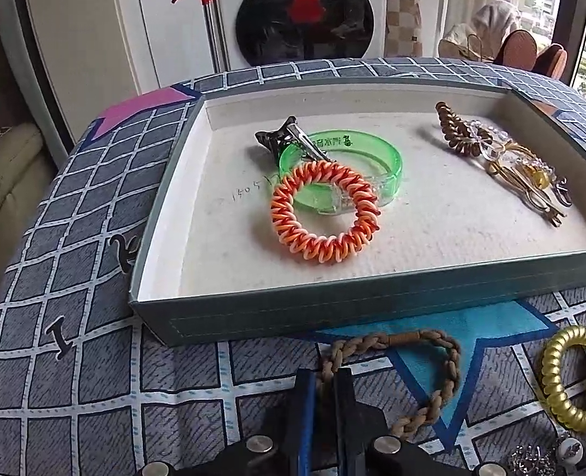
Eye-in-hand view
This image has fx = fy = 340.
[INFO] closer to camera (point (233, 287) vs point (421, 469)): Point (421, 469)
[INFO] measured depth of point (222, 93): 0.268 m
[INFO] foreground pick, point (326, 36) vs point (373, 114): Point (373, 114)
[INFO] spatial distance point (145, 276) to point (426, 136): 0.222 m
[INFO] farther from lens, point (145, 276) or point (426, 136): Point (426, 136)
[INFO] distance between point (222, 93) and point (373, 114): 0.130 m
